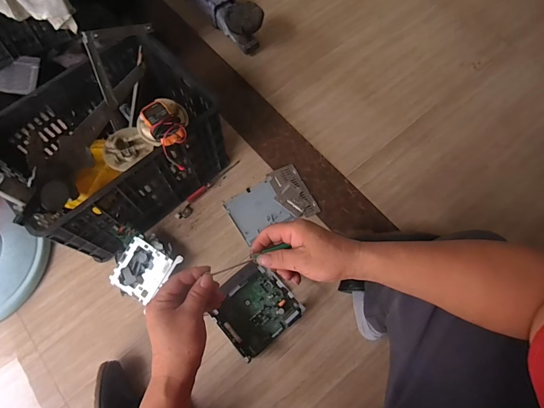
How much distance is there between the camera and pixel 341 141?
109.1 cm

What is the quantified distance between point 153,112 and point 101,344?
597 millimetres

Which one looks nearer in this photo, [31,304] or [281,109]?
[31,304]

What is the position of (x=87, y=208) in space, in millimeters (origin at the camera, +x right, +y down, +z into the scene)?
(-403, 10, 718)

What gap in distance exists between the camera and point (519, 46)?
3.987ft

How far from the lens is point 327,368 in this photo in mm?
838

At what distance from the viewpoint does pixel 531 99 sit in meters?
1.09

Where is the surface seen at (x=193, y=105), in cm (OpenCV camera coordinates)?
(-22.2, -27.5, 94.3)

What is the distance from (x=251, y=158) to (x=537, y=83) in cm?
92.3

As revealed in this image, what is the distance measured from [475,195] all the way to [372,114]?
40.3 centimetres

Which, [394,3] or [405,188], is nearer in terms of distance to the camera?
[405,188]

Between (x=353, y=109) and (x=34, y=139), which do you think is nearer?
(x=34, y=139)

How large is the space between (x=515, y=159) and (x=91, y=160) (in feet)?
3.94

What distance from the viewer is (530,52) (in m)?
1.18

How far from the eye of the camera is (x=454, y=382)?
45.4 centimetres

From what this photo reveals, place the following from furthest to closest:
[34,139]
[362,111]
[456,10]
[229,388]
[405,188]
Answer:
[456,10]
[362,111]
[405,188]
[229,388]
[34,139]

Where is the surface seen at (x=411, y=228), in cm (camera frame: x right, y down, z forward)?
(40.7, 7.1, 100.1)

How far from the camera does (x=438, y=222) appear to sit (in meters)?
1.02

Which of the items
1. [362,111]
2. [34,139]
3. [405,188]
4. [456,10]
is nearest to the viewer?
[34,139]

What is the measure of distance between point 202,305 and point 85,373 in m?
0.65

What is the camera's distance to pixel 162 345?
0.35 m

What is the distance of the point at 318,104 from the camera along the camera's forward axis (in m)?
1.15

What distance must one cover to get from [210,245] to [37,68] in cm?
65.6
